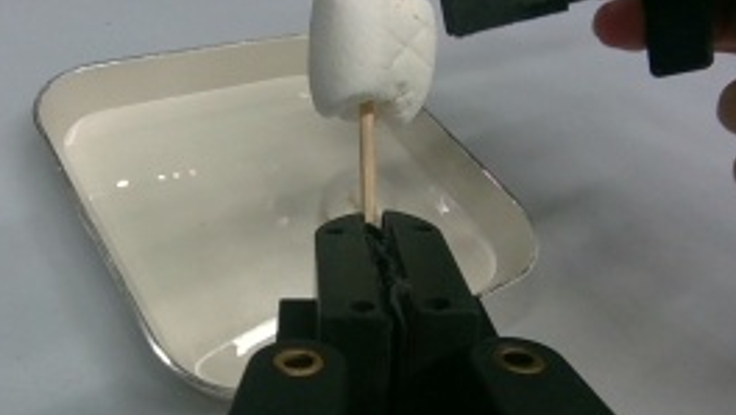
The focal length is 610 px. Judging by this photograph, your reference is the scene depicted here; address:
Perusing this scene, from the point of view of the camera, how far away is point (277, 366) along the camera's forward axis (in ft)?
0.23

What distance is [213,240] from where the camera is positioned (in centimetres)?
20.4

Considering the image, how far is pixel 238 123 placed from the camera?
0.821 ft

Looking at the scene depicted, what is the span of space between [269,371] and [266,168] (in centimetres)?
17.4

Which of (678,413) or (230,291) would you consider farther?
(678,413)

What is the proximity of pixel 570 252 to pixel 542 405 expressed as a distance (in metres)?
0.21

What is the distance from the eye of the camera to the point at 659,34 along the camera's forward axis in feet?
0.66

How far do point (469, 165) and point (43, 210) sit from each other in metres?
0.16

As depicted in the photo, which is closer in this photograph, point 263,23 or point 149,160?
point 149,160

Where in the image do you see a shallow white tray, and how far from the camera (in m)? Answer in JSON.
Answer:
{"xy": [143, 174], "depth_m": 0.215}

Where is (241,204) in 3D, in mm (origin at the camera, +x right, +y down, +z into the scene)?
(-47, -1, 220)

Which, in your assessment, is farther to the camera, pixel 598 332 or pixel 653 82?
pixel 653 82

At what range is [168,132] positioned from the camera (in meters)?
0.23

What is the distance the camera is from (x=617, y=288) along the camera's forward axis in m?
0.26

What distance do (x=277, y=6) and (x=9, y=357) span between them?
0.762 feet

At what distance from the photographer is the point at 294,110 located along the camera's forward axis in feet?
0.88

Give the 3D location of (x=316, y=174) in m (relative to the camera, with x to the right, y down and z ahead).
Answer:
(-0.021, -0.013, 0.243)

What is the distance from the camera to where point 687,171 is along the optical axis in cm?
33.6

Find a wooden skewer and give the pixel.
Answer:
[366,185]
